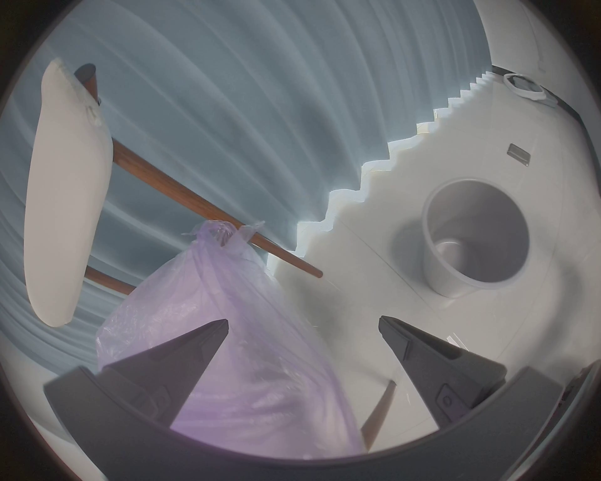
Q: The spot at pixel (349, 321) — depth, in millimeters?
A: around 460 millimeters
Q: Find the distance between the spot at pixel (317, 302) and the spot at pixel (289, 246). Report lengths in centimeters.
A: around 23.3 centimeters
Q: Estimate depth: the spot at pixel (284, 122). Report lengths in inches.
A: around 15.9 inches
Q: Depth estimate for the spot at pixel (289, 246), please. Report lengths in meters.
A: around 0.625 meters
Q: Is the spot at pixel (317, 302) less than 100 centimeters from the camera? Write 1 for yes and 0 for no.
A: 1
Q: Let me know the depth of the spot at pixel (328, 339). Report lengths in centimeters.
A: around 46.5 centimeters
